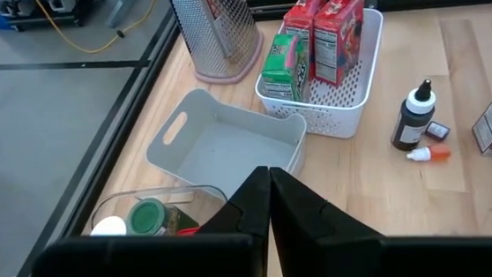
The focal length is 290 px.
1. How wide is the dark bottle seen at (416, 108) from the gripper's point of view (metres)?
Around 0.035 metres, I'd say.
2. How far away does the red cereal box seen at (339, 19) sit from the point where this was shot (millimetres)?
Somewhere near 380 millimetres.
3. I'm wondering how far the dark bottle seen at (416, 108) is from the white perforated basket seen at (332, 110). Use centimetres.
Estimated: 9.1 centimetres.
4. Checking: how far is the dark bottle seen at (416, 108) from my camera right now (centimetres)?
31.8 centimetres or so.
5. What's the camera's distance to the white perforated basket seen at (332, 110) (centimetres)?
Maybe 35.7 centimetres.
